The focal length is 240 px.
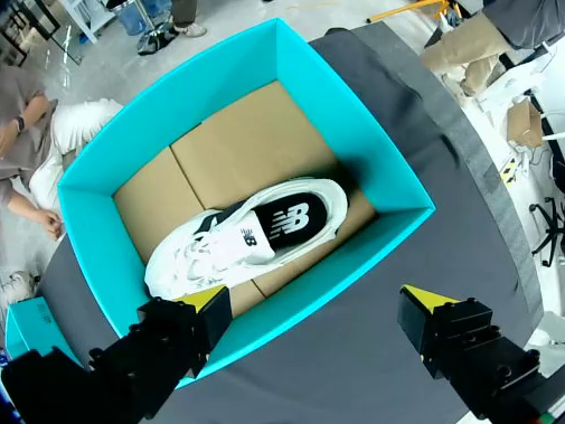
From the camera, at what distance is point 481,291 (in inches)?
13.14

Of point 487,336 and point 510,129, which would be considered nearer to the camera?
point 487,336

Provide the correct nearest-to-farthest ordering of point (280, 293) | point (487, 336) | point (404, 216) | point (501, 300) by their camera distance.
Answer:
point (487, 336) → point (404, 216) → point (280, 293) → point (501, 300)

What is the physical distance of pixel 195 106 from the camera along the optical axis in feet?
0.98

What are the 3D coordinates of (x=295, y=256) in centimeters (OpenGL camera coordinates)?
(1.4, -4.8, -24.8)

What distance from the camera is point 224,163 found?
34.4cm

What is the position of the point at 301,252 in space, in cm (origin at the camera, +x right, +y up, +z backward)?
(2.0, -4.3, -24.8)

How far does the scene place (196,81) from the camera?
0.25 meters

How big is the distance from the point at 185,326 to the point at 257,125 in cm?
32.6

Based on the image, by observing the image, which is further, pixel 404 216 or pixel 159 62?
pixel 159 62

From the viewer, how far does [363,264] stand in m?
0.20

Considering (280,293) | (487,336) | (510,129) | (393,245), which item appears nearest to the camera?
(487,336)

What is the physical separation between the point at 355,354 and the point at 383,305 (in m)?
0.10

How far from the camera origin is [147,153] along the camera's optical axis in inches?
12.60

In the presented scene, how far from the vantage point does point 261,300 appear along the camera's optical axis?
0.33m

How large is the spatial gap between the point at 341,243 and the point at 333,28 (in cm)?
43.4

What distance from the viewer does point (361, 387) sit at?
0.32 metres

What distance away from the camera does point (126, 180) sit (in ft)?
1.10

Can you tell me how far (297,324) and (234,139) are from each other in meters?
0.30

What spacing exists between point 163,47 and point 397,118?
1681 mm

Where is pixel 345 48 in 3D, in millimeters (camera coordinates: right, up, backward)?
(110, 317, -364)

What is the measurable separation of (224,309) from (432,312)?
9.1 cm
